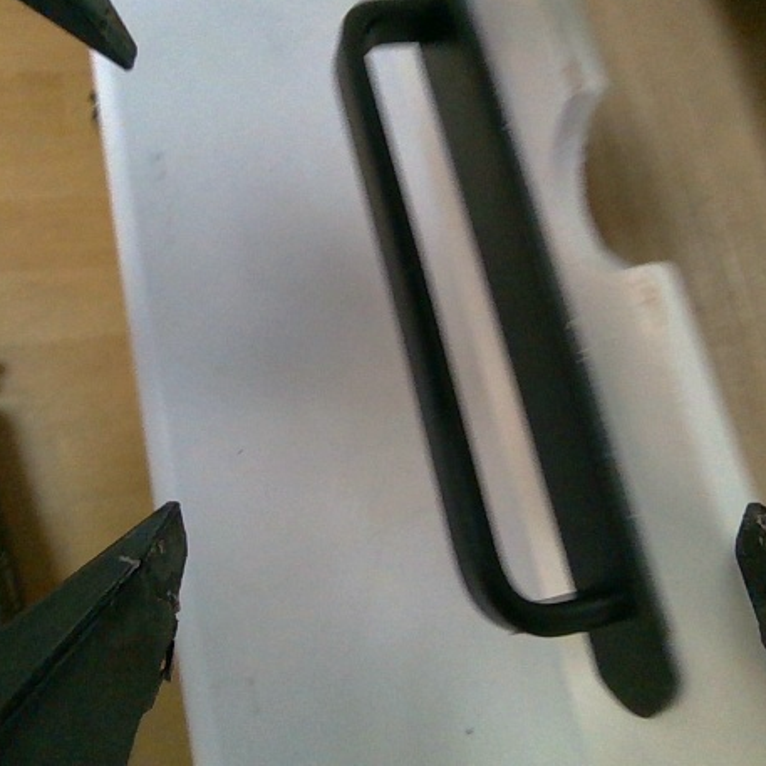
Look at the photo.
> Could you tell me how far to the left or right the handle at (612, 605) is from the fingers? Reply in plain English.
0.039 m to the right to line up with the handle at (612, 605).
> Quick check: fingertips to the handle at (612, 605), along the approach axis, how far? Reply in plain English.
Approx. 0.023 m.
